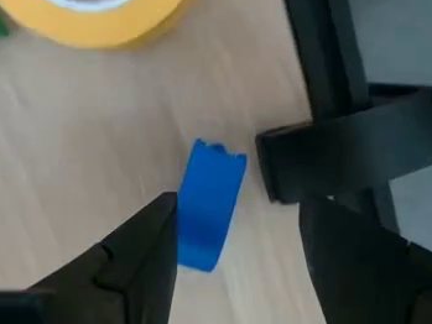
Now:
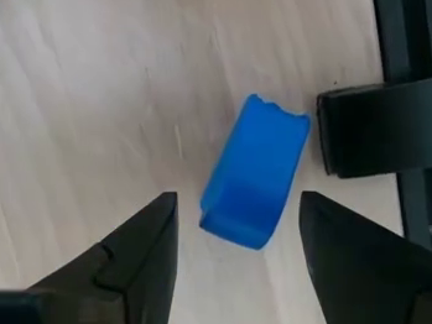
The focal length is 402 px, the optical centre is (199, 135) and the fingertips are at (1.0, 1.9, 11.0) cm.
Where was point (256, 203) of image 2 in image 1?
[207, 232]
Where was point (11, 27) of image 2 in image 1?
out of view
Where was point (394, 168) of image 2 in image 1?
[329, 192]
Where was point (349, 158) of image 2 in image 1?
[289, 186]
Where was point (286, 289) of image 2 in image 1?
[245, 305]
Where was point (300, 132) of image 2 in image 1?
[239, 170]
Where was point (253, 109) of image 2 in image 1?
[197, 152]
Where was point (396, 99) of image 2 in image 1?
[324, 133]
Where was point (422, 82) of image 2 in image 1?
[344, 118]
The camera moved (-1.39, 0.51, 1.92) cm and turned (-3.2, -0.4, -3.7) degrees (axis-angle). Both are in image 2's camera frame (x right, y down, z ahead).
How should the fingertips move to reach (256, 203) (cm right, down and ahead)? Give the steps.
Same point in image 1: (207, 232)
Lens distortion: small
Without the rotation = (207, 232) rotated by (3.2, 0.4, 3.7) degrees = (204, 209)
Shift in x = 204 - 256 = -52 px
Pixels from centre = 204 - 199 = 5 px
Depth = (focal length * move right - pixels from centre * move ahead) / shift = (402 * (-1.39) - 5 * 1.92) / (-52) = (-558.78 - 9.6) / (-52) = -568.38 / (-52) = 10.9 cm
Right of the camera = (x - centre x) * depth / focal length = (256 - 199) * 10.9 / 402 = 1.5 cm
Down from the camera = (y - centre y) * depth / focal length = (203 - 135) * 10.9 / 402 = 1.8 cm
Offset = (right, down, depth) - fingertips = (1.5, 1.8, 10.9) - (1.0, 1.9, 11.0) = (0.5, -0.1, -0.1) cm
Between the fingers? yes
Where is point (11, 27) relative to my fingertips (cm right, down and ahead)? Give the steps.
Same point in image 1: out of view, so can't triangulate
Depth: about 11.7 cm
Right of the camera = (x - centre x) * depth / focal length = (11 - 199) * 11.7 / 402 = -5.5 cm
Down from the camera = (y - centre y) * depth / focal length = (27 - 135) * 11.7 / 402 = -3.1 cm
Offset = (right, down, depth) - fingertips = (-5.5, -3.1, 11.7) - (1.0, 1.9, 11.0) = (-6.5, -5.0, 0.7) cm
Between the fingers? no
